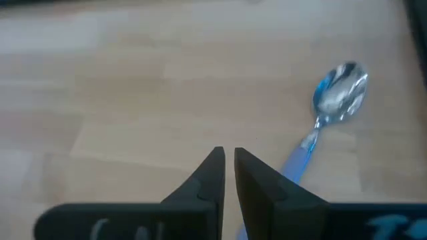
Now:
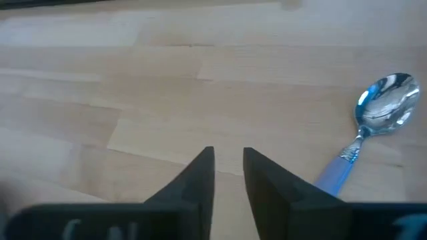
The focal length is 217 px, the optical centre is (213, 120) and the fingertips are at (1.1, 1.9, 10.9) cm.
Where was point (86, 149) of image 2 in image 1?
[49, 158]
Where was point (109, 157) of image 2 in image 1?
[72, 165]
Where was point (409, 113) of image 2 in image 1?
[358, 100]
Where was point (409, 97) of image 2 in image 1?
[357, 86]
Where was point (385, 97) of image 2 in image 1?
[337, 87]
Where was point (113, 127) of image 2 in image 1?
[76, 133]
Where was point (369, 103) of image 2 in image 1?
[324, 92]
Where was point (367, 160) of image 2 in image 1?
[324, 149]
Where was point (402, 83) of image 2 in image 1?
[351, 72]
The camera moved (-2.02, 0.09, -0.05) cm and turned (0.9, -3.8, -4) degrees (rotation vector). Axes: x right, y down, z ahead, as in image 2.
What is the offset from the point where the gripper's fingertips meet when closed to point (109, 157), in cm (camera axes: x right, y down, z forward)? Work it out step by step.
In image 1: (72, 165)
Lens distortion: small
Without the rotation = (72, 165) rotated by (-0.9, 3.8, 4) degrees = (89, 158)
Disparity in x = 89 - 109 = -20 px
Pixels from centre = 89 - 213 = -124 px
Depth = (focal length * move right - pixels from centre * move ahead) / disparity = (217 * (-2.02) - (-124) * (-0.05)) / (-20) = (-438.34 - 6.2) / (-20) = -444.54 / (-20) = 22.2 cm
Right of the camera = (x - centre x) * depth / focal length = (109 - 213) * 22.2 / 217 = -10.6 cm
Down from the camera = (y - centre y) * depth / focal length = (157 - 120) * 22.2 / 217 = 3.8 cm
From the fingertips = (right, down, depth) - fingertips = (-10.6, 3.8, 22.2) - (1.1, 1.9, 10.9) = (-11.7, 1.9, 11.3) cm
Would the fingertips close on that exact spot? no
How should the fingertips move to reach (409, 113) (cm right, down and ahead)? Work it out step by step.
In image 1: (358, 100)
Lens distortion: small
Without the rotation = (358, 100) rotated by (-0.9, 3.8, 4) degrees = (381, 114)
Disparity in x = 381 - 409 = -28 px
Pixels from centre = 381 - 213 = 168 px
Depth = (focal length * move right - pixels from centre * move ahead) / disparity = (217 * (-2.02) - 168 * (-0.05)) / (-28) = (-438.34 - (-8.4)) / (-28) = -429.94 / (-28) = 15.4 cm
Right of the camera ~ 14.1 cm
Down from the camera ~ -0.5 cm
From the fingertips = (right, down, depth) - fingertips = (14.1, -0.5, 15.4) - (1.1, 1.9, 10.9) = (13.0, -2.4, 4.5) cm
Would the fingertips close on that exact spot? no
